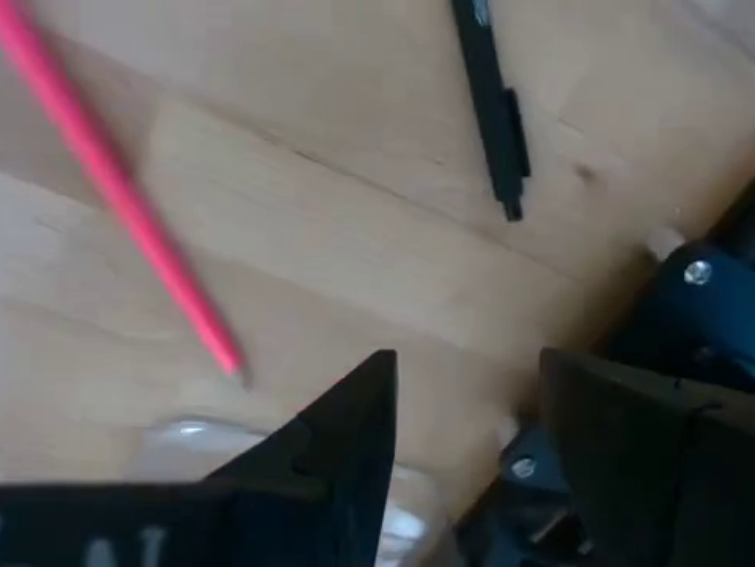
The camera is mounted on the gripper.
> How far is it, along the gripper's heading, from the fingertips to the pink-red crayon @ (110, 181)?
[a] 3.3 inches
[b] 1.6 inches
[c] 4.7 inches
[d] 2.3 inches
[d]
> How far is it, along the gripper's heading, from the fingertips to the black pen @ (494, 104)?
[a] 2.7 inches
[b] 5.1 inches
[a]
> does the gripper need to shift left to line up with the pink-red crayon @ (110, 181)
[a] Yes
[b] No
[a]
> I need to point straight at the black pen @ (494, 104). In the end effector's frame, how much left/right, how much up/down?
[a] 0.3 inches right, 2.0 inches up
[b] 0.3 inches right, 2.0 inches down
[a]
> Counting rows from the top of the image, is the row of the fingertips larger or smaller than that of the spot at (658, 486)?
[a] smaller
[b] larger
[a]
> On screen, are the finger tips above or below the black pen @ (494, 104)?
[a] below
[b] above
[a]
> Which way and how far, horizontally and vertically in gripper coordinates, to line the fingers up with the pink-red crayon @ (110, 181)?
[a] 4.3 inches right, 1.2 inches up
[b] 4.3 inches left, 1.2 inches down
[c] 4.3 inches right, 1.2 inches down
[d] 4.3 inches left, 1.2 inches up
[d]
